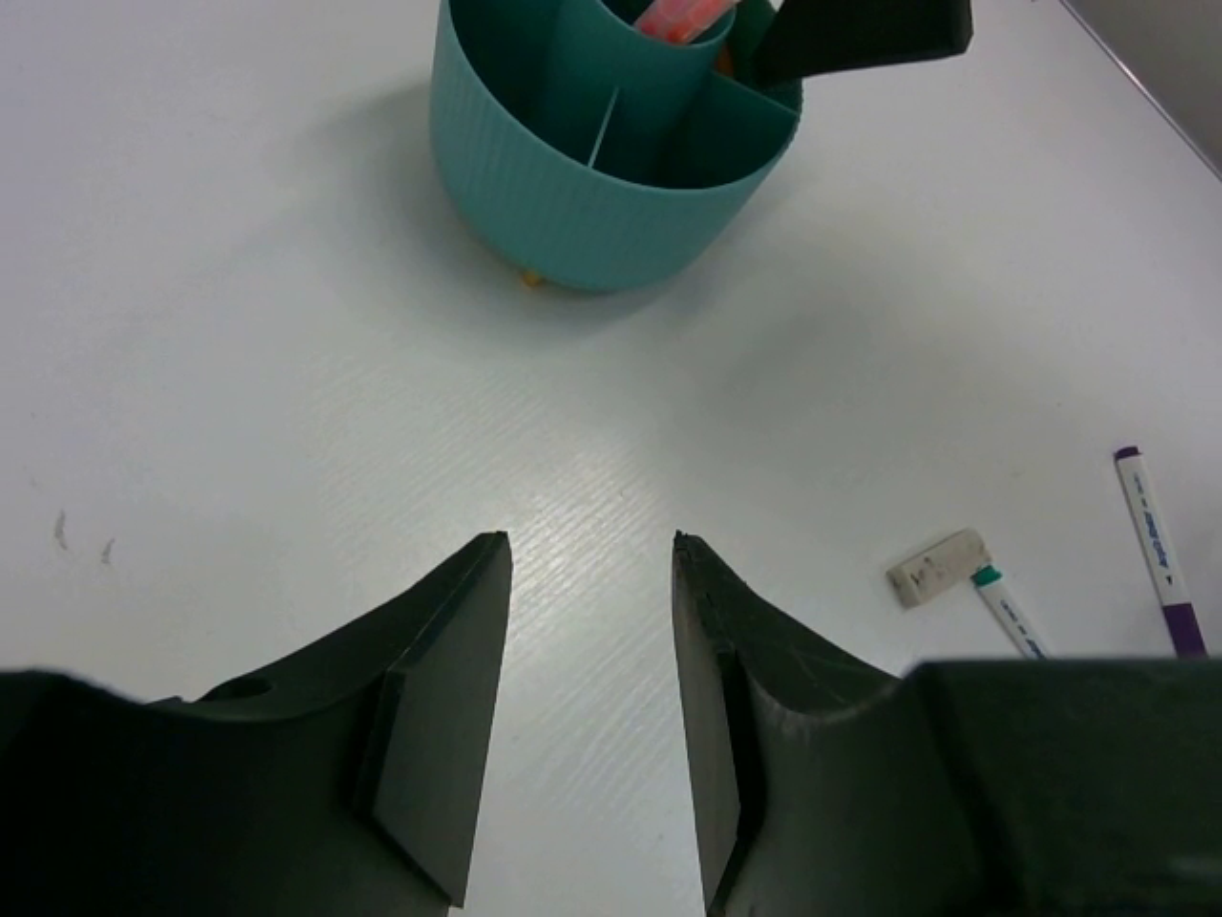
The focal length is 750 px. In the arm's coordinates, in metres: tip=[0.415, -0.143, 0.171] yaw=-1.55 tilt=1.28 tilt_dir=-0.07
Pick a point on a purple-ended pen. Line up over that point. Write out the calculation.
Purple-ended pen: at (1131, 467)
Where the gripper would land: (488, 662)
Gap right in the image ≈ 0.369 m
Gap up in the image ≈ 0.120 m
Image right, in the arm's axes = (cos(yaw), sin(yaw)) = (cos(-1.55), sin(-1.55)) = (0.021, -1.000)
Image up, in the arm's axes = (-sin(yaw), cos(yaw)) = (1.000, 0.021)
Move = gap right × image right + gap up × image up = 0.369 × (0.021, -1.000) + 0.120 × (1.000, 0.021) = (0.128, -0.366) m
New position = tip + move = (0.415, -0.143) + (0.128, -0.366) = (0.543, -0.509) m
Length of the move = √(0.128² + (-0.366)²) = 0.388 m
Lined up before the move (within 0.02 m)? 0.388 ≥ 0.02, so no
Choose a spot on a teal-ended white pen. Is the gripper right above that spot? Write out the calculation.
Teal-ended white pen: at (986, 581)
Where the gripper would land: (488, 662)
Gap right in the image ≈ 0.246 m
Gap up in the image ≈ 0.046 m
Image right, in the arm's axes = (cos(yaw), sin(yaw)) = (cos(-1.55), sin(-1.55)) = (0.021, -1.000)
Image up, in the arm's axes = (-sin(yaw), cos(yaw)) = (1.000, 0.021)
Move = gap right × image right + gap up × image up = 0.246 × (0.021, -1.000) + 0.046 × (1.000, 0.021) = (0.051, -0.245) m
New position = tip + move = (0.415, -0.143) + (0.051, -0.245) = (0.466, -0.388) m
Length of the move = √(0.051² + (-0.245)²) = 0.250 m
Lined up (within 0.02 m)? 0.250 ≥ 0.02, so no
